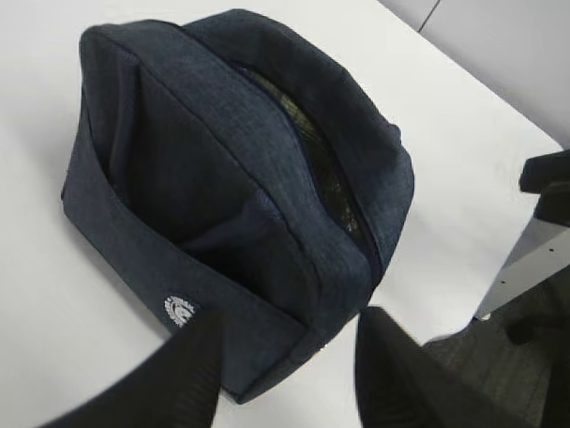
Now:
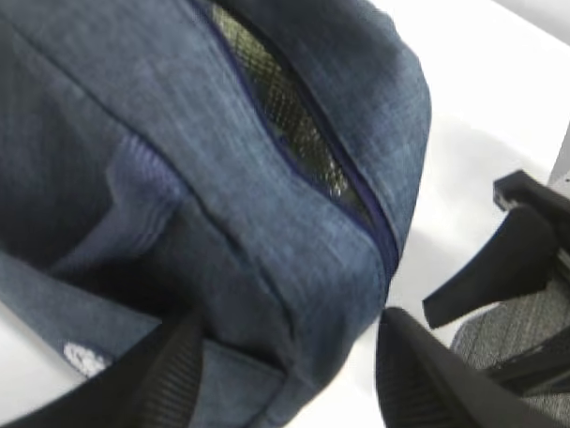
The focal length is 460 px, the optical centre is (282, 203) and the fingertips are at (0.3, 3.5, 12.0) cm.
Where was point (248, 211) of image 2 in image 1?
[306, 232]
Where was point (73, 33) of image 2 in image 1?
[236, 134]
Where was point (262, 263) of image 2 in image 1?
[312, 258]
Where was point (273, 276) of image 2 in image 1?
[316, 265]
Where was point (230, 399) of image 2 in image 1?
[268, 342]
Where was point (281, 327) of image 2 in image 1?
[314, 293]
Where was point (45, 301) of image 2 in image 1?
[169, 266]
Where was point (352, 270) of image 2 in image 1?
[354, 272]
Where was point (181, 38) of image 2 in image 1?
[282, 139]
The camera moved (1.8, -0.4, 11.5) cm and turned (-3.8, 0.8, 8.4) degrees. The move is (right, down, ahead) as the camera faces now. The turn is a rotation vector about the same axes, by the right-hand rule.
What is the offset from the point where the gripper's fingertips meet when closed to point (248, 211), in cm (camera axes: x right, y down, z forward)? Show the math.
Same point in image 1: (306, 232)
Lens distortion: small
Corrected for the turn = (306, 232) rotated by (3.8, -0.8, -8.4) degrees = (301, 198)
Parallax in x = 301 - 248 = 53 px
Pixels from centre = 301 - 282 = 19 px
Depth = (focal length * move right - pixels from centre * move ahead) / parallax = (460 * 1.8 - 19 * 11.5) / 53 = (828 - 218.5) / 53 = 609.5 / 53 = 11.5 cm
Right of the camera = (x - centre x) * depth / focal length = (248 - 282) * 11.5 / 460 = -0.8 cm
Down from the camera = (y - centre y) * depth / focal length = (211 - 203) * 11.5 / 460 = 0.2 cm
Offset = (right, down, depth) - fingertips = (-0.8, 0.2, 11.5) - (0.3, 3.5, 12.0) = (-1.1, -3.3, -0.5) cm
Is that point where the fingertips would close? no
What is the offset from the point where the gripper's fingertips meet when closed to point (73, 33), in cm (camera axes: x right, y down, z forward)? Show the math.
Same point in image 1: (236, 134)
Lens distortion: small
Corrected for the turn = (236, 134) rotated by (3.8, -0.8, -8.4) degrees = (217, 110)
Parallax in x = 217 - 73 = 144 px
Pixels from centre = 217 - 282 = -65 px
Depth = (focal length * move right - pixels from centre * move ahead) / parallax = (460 * 1.8 - (-65) * 11.5) / 144 = (828 - (-747.5)) / 144 = 1575.5 / 144 = 10.9 cm
Right of the camera = (x - centre x) * depth / focal length = (73 - 282) * 10.9 / 460 = -5.0 cm
Down from the camera = (y - centre y) * depth / focal length = (33 - 203) * 10.9 / 460 = -4.0 cm
Offset = (right, down, depth) - fingertips = (-5.0, -4.0, 10.9) - (0.3, 3.5, 12.0) = (-5.3, -7.5, -1.1) cm
Is that point where the fingertips would close? no
